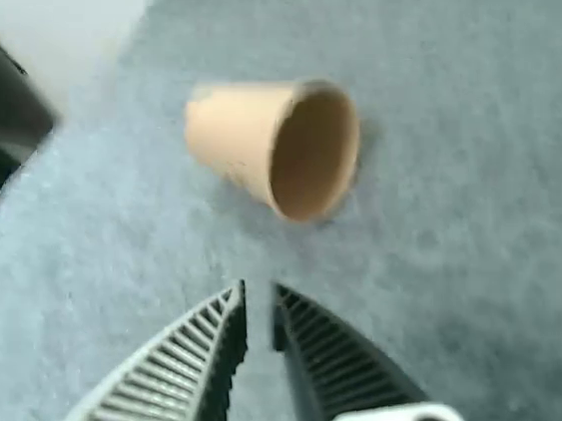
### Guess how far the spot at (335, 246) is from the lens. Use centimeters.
25.0 centimeters

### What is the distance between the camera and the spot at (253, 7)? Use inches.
15.7 inches

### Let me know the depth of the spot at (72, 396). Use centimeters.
25.4 centimeters

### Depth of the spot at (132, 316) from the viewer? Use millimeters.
268 millimeters

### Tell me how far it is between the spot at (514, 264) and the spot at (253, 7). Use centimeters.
30.8 centimeters

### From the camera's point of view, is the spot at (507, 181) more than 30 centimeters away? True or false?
false

